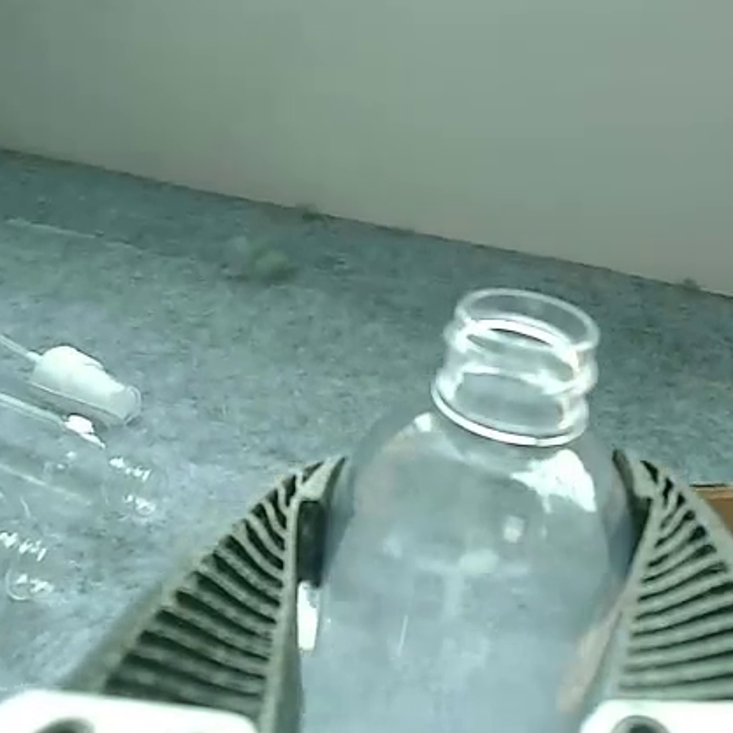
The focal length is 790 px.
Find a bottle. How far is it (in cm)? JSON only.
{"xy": [480, 540], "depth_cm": 9.2}
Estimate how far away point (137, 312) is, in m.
0.399
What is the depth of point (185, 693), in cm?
7.6
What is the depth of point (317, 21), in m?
0.455
